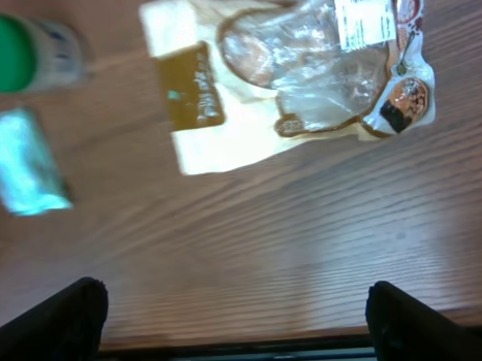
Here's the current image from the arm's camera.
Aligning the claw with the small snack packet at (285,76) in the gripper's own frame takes 3.8 cm to the right and 3.0 cm up.
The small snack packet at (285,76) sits 27.5 cm from the camera.
